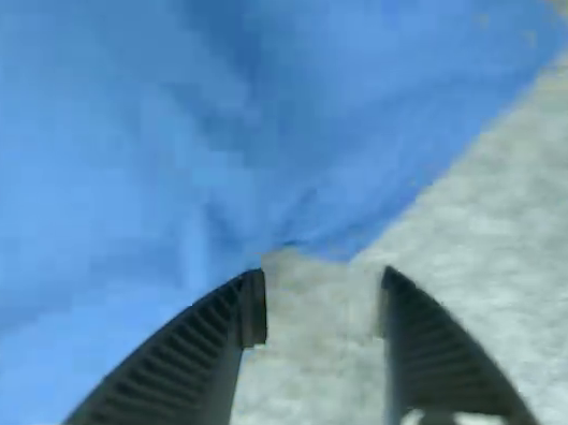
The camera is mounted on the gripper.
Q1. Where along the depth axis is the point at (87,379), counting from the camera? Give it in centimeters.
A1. 23.3

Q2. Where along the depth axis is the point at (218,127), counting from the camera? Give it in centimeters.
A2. 19.1

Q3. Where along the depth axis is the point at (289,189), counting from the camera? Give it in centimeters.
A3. 19.7

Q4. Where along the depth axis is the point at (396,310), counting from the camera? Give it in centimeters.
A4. 11.4

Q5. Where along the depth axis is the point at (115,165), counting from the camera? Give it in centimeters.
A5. 19.8

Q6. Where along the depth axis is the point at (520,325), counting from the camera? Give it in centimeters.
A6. 20.8

